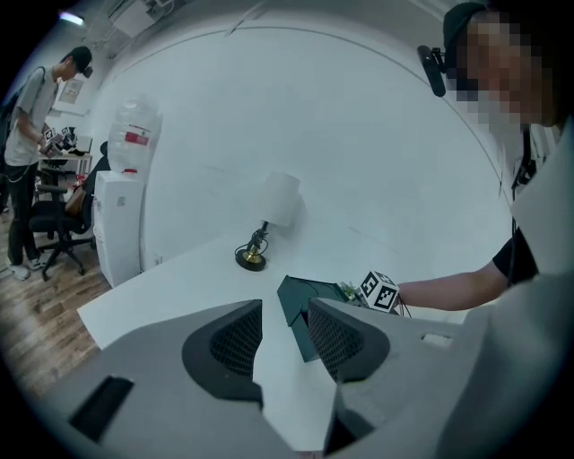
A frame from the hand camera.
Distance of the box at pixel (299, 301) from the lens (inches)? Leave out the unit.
13.9

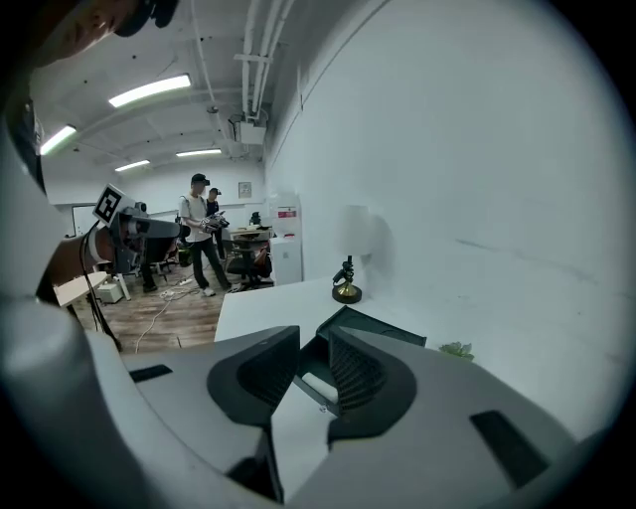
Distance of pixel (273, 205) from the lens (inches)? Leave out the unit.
54.5

